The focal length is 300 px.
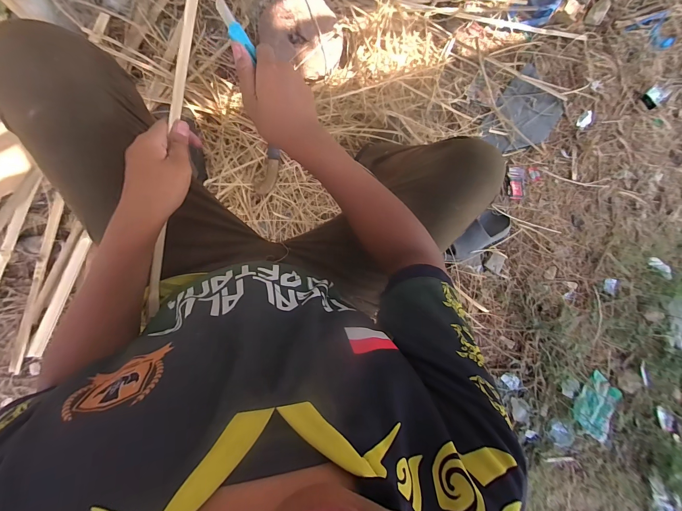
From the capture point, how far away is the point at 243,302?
11.86 inches

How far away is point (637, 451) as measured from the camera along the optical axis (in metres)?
0.866

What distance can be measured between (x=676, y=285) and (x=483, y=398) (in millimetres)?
1142

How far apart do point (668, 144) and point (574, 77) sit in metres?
0.397

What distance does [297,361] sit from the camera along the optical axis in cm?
23.0

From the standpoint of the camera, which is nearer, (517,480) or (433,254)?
(517,480)

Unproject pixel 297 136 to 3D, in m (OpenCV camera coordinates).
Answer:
(-0.057, -0.156, 0.395)

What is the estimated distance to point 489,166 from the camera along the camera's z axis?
0.421 metres

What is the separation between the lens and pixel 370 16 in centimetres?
84.7

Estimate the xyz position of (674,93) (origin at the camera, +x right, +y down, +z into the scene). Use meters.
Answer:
(1.131, -0.549, 1.021)

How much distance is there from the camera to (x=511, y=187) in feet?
3.113

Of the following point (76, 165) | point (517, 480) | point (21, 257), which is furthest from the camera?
point (21, 257)

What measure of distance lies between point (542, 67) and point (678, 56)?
0.540 metres

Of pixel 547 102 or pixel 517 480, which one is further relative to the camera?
pixel 547 102

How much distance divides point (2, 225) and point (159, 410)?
85.7cm

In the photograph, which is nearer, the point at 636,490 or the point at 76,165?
the point at 76,165

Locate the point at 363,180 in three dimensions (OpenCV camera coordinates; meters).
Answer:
(0.030, -0.099, 0.398)

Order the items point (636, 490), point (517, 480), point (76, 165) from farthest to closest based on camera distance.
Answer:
point (636, 490) > point (76, 165) > point (517, 480)

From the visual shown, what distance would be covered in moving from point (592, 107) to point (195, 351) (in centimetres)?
132.7

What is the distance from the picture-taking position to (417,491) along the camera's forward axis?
19.8cm

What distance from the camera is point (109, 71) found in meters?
0.363

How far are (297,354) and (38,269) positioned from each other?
2.755 ft

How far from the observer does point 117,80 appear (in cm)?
37.4
